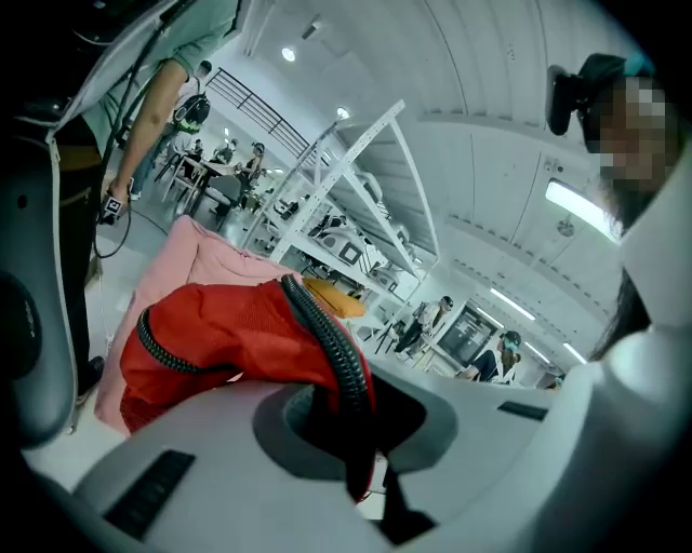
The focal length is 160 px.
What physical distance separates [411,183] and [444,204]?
6.474ft

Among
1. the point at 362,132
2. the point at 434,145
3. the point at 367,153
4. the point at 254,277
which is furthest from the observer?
the point at 434,145

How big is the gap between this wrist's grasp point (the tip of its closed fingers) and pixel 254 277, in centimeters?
69.2

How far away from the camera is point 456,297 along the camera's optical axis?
4806mm

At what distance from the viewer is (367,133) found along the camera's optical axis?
63.9 cm

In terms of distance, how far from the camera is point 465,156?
53.76 inches

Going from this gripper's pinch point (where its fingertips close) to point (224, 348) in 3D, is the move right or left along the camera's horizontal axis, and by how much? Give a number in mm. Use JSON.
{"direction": "left", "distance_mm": 82}

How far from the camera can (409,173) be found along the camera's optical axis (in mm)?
981

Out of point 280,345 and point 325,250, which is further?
point 325,250

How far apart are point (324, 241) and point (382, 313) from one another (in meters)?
2.039

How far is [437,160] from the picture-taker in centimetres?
173.8

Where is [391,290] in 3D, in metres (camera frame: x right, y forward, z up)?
(0.614, 2.179, -0.175)

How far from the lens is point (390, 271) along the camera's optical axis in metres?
2.186

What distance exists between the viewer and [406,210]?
5.127ft

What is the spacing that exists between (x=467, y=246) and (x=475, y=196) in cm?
157.1

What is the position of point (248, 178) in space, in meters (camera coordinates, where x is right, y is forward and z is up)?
(-1.856, 2.503, 1.855)

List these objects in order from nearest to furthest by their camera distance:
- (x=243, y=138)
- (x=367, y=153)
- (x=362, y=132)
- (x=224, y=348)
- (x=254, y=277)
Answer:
(x=224, y=348)
(x=254, y=277)
(x=362, y=132)
(x=367, y=153)
(x=243, y=138)

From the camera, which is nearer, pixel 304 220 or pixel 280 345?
pixel 280 345

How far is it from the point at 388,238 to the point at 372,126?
0.917 m

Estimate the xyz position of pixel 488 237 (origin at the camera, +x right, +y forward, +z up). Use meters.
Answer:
(2.392, 2.214, 0.686)

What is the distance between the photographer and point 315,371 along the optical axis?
3.18 inches

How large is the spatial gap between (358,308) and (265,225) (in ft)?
8.327

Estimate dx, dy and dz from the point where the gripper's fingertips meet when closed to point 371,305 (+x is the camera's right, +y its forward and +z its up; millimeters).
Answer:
(371, 2397, -384)

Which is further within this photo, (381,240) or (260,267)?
(381,240)

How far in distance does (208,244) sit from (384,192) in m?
1.562

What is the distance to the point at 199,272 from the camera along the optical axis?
0.520 metres

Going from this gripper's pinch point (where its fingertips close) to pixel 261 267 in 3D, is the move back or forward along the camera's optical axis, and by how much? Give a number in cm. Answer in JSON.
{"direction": "forward", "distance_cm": 56.4}
